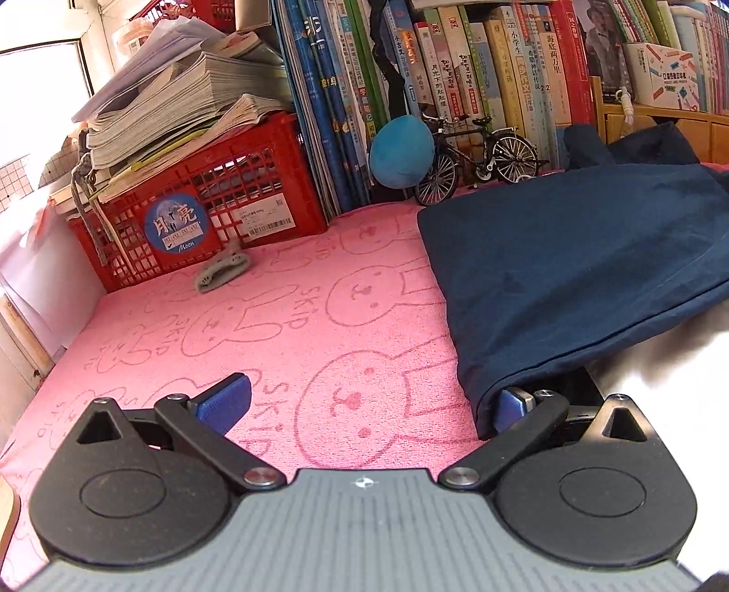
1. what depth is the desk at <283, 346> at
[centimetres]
21.6cm.
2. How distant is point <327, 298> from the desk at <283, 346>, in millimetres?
53mm.
